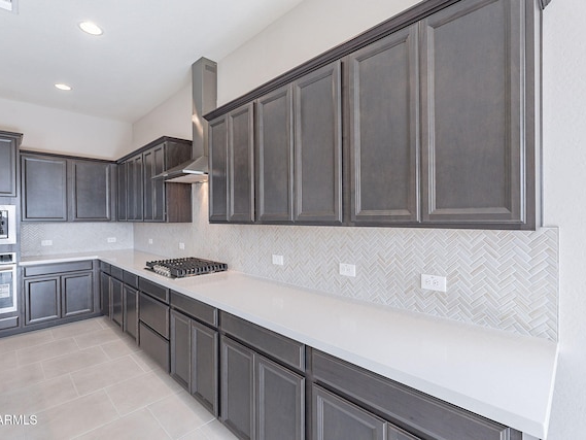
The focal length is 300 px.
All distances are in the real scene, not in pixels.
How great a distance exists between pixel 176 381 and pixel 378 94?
2689 mm

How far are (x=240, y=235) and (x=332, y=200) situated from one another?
1460mm

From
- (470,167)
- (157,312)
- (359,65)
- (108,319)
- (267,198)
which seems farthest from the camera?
(108,319)

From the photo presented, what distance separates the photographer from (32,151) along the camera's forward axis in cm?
393

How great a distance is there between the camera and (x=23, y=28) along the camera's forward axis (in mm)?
2586

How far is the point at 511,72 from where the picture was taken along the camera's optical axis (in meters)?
1.08

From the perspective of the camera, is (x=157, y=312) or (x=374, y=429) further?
(x=157, y=312)

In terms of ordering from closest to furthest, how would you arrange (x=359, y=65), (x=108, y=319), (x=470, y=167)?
(x=470, y=167), (x=359, y=65), (x=108, y=319)

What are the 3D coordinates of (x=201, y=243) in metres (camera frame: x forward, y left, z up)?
(3.50, 1.07, -0.28)

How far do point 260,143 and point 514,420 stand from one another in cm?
190

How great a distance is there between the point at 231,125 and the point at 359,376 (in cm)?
198

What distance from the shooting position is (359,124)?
1535mm

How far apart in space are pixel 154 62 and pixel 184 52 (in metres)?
0.43

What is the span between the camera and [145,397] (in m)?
2.46

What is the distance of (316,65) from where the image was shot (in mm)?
1734

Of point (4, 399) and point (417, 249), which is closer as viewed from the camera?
point (417, 249)

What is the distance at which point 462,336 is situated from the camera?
136 centimetres

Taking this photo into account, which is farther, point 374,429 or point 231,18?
point 231,18

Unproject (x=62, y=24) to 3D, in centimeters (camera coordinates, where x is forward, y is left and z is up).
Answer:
(253, 194, 165)

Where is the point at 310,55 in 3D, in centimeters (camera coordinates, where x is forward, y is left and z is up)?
(227, -13, 124)

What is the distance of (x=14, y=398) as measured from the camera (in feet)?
8.02

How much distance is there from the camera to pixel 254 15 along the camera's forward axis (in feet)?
8.07

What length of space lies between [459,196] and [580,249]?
54 cm
